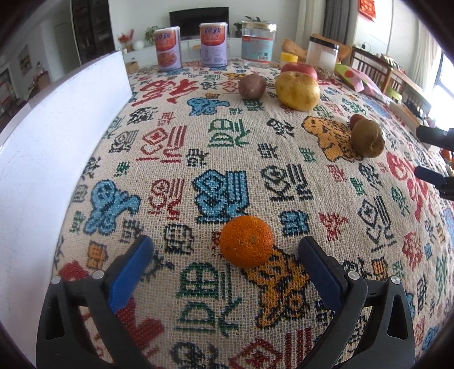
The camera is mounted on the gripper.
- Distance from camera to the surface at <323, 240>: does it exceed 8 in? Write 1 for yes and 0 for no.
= 0
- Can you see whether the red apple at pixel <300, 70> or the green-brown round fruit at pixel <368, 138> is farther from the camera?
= red apple
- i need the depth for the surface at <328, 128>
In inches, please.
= 7.6
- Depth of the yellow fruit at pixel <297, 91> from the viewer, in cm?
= 18.7
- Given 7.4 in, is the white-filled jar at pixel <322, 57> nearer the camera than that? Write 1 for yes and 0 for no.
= 0
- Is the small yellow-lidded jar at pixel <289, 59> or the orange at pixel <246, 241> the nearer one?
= orange
